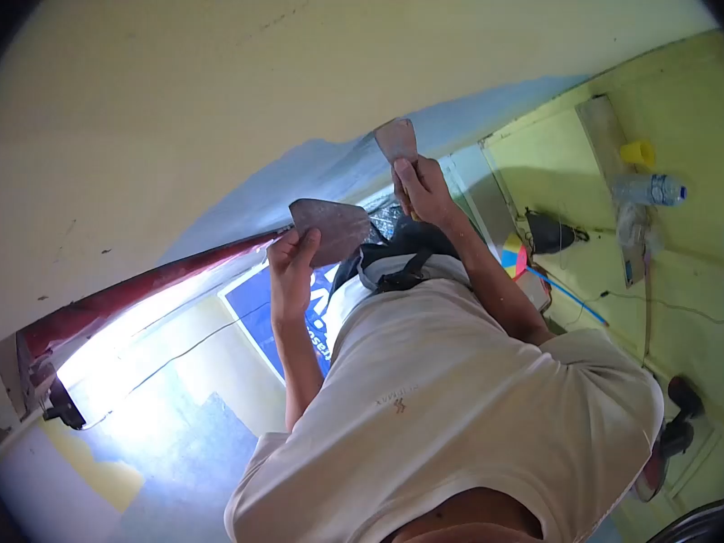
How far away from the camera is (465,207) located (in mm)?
1929

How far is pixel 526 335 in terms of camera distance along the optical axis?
38.0 centimetres

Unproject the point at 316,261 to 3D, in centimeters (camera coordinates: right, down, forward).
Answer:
(-6.5, -1.4, 39.0)

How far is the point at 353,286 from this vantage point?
1.724ft

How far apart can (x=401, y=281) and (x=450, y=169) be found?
174.6 centimetres

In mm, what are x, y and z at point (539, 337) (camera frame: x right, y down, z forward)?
(286, 107, 373)

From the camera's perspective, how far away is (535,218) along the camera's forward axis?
148.5 centimetres

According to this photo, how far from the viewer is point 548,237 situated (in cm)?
134.2

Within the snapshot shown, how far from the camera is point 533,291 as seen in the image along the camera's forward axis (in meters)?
1.799

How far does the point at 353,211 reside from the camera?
373 mm

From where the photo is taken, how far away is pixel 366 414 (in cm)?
21.0

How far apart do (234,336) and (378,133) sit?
7.103 feet

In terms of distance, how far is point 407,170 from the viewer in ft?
1.136

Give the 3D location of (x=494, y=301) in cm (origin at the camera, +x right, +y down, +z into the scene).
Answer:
(20.2, 4.7, 38.7)

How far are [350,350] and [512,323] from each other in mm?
255
